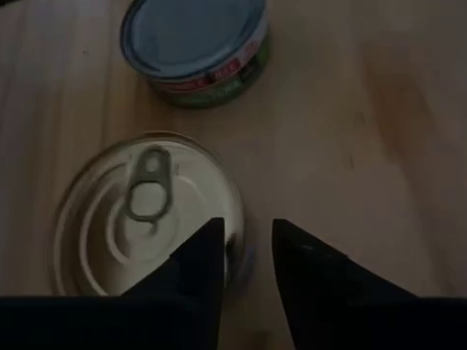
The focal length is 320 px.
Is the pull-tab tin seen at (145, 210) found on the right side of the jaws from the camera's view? nope
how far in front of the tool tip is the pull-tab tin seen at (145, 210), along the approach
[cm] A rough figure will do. approx. 2 centimeters
